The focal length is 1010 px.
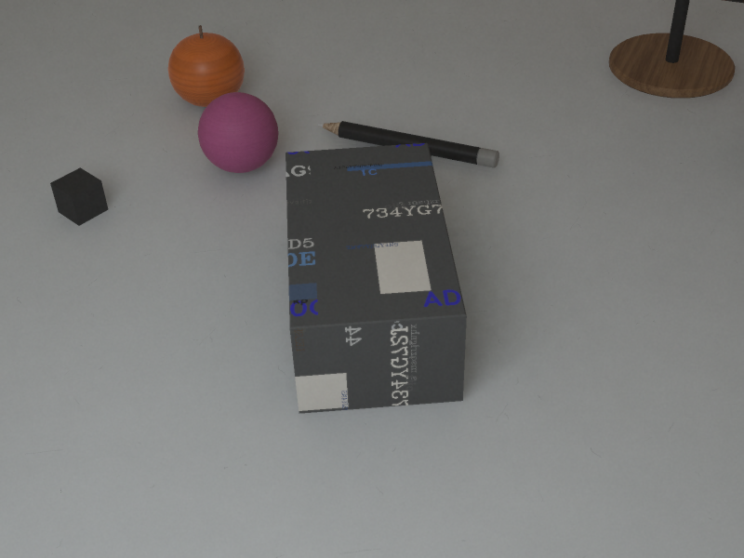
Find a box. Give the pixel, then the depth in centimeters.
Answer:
[371, 281], 54.3 centimeters

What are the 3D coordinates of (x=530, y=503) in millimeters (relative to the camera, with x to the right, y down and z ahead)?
(80, 113, 508)

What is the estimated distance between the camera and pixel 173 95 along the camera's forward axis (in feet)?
2.730

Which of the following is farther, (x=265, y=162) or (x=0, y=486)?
(x=265, y=162)

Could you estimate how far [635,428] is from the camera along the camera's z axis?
54.4 cm

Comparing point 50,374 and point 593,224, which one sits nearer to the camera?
point 50,374

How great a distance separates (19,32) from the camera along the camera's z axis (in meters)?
0.929

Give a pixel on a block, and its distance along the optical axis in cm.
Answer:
(79, 196), 68.7 cm

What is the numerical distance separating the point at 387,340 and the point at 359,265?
0.050 m

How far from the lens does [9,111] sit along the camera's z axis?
82.0 cm

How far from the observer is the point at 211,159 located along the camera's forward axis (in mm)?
720

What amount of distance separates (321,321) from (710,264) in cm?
27.7

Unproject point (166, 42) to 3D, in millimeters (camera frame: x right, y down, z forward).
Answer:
(-184, -212, 905)

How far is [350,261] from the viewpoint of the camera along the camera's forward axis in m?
0.556

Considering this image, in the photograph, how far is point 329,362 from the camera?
534mm

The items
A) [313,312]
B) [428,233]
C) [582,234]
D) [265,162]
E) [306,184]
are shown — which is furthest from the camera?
[265,162]

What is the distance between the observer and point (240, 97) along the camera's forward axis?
2.338ft

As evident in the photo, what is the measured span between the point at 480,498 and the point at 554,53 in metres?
0.481

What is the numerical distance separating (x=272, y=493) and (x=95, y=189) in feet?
0.930
